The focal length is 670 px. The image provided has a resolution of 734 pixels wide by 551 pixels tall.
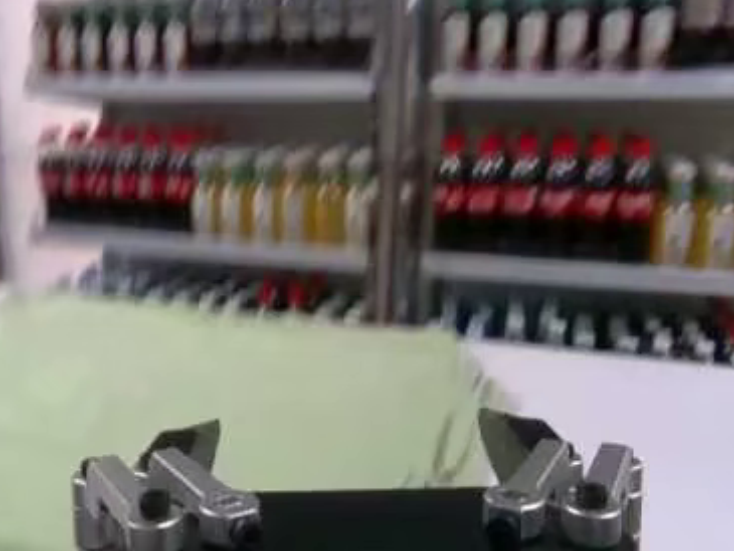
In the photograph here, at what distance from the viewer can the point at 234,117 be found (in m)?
1.172

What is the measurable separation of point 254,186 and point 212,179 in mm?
75

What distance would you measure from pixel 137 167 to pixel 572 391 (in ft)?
2.863

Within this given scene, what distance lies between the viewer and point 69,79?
1150 mm

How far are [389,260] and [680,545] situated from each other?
66.9 centimetres

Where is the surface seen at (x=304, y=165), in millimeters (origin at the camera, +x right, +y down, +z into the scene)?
(-97, -168, 1022)

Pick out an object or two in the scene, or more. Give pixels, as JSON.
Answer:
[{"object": "shirt", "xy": [47, 413]}]

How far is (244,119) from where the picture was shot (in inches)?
45.88

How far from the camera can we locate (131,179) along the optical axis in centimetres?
110.7

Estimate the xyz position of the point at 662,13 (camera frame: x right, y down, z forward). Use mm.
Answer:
(373, -332, 864)

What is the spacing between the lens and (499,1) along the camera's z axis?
91.6 centimetres

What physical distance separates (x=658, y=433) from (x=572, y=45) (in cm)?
63.1

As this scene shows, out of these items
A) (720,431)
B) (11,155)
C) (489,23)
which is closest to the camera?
(720,431)

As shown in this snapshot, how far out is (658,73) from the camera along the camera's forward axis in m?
0.882

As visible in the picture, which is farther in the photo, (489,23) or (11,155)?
(11,155)

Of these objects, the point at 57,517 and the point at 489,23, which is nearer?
the point at 57,517

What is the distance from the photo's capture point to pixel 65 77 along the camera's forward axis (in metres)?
1.155

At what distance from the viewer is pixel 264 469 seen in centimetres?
36.3
